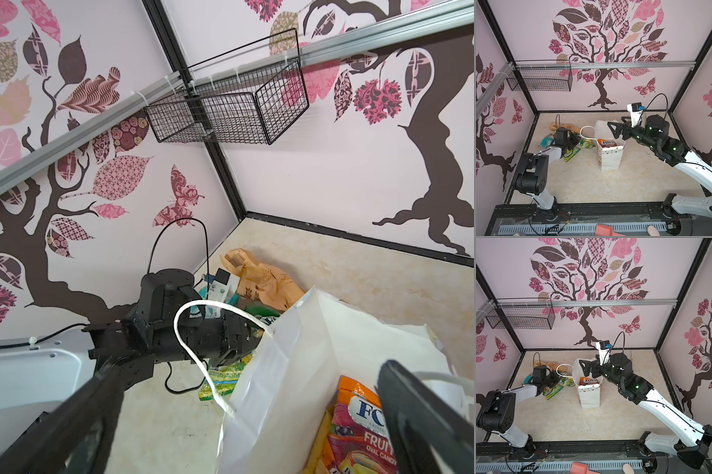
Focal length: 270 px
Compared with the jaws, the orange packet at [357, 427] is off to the right.
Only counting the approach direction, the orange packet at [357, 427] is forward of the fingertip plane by fourteen centimetres.
